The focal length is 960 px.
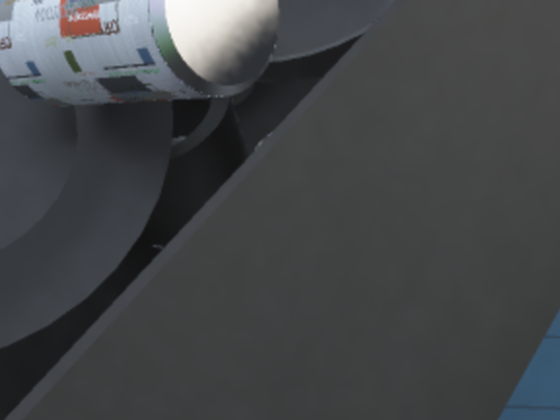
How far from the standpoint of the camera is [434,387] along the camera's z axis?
0.374 m

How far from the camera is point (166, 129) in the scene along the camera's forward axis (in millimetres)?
451

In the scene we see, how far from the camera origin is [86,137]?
18.19 inches

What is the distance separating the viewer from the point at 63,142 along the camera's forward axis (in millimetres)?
463

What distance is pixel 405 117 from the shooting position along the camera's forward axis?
311mm
